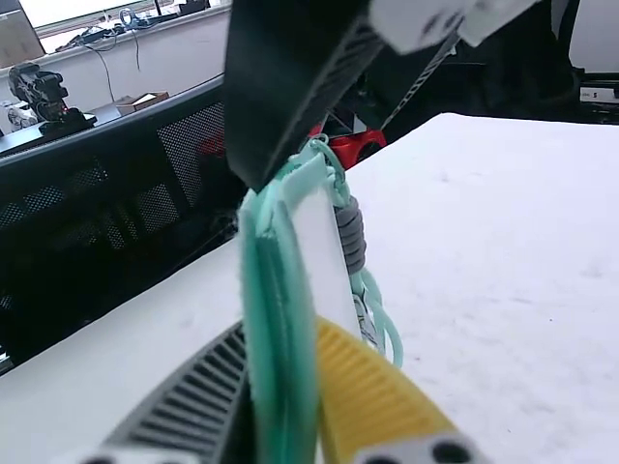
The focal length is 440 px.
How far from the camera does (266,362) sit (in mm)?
105

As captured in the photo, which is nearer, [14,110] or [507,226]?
[507,226]

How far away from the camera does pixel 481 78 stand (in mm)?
1491

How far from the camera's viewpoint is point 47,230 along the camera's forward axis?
58.3 cm

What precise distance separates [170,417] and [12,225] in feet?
1.91

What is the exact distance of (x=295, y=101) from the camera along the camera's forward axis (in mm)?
76

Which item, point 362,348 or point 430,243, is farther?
point 430,243

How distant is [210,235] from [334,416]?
0.66m

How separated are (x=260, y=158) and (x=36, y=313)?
68.4 cm

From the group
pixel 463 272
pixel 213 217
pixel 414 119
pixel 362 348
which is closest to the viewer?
pixel 362 348

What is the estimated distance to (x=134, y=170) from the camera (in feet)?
1.95

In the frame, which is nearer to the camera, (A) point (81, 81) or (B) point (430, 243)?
(B) point (430, 243)

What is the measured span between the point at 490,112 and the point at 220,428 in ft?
5.35

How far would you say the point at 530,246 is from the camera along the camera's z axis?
0.41 metres

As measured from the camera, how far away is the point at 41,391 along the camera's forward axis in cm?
43.0

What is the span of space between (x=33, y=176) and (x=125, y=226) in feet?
0.48

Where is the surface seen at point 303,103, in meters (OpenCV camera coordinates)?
(-0.001, -0.023, 0.077)

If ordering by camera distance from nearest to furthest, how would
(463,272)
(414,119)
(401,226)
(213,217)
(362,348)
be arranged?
(362,348)
(463,272)
(401,226)
(213,217)
(414,119)

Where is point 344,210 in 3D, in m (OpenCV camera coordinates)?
(0.014, -0.009, 0.177)

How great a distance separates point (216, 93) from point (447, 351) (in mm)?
450

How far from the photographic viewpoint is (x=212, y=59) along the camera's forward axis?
6.822ft

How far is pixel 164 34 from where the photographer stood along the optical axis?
6.388 feet

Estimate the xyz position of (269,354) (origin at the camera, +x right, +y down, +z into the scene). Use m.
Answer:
(-0.010, 0.029, 0.106)
